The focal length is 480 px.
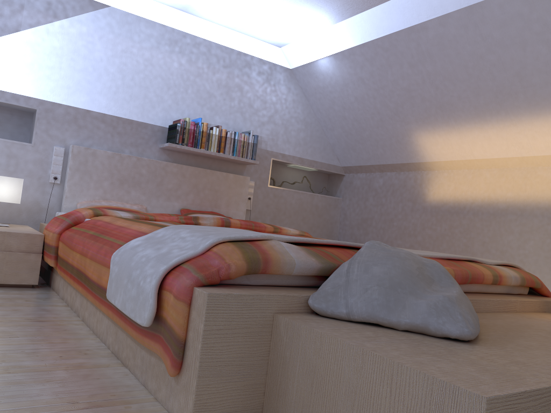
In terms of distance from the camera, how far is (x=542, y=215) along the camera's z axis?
3.60 m

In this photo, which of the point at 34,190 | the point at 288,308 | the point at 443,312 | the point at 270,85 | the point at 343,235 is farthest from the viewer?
the point at 343,235

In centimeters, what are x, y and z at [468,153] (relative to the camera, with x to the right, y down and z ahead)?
(165, -45, 406)

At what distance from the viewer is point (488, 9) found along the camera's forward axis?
3198 mm

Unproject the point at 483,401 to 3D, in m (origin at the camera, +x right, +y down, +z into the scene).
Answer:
(0.35, 0.33, 0.80)

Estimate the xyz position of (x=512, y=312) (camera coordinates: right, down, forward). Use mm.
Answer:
(995, 444, 2004)

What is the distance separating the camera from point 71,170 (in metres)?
3.76

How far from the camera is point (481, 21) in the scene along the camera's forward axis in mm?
3281

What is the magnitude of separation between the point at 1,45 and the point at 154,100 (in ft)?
3.93

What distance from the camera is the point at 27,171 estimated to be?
3.68m

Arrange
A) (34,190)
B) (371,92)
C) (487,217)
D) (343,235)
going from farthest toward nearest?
(343,235) → (371,92) → (487,217) → (34,190)

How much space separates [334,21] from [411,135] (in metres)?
1.24

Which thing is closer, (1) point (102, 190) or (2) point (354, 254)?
(2) point (354, 254)

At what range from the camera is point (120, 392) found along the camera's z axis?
142 cm

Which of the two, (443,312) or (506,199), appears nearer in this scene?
(443,312)

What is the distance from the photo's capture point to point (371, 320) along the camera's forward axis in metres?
1.31

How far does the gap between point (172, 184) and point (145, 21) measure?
1.43 meters

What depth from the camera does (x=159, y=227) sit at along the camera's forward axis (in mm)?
1957

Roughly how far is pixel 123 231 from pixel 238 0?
2.66 metres

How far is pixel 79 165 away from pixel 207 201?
1.16m

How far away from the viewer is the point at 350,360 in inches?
42.1

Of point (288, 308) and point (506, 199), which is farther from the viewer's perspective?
point (506, 199)

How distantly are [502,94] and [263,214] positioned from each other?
2.44 m
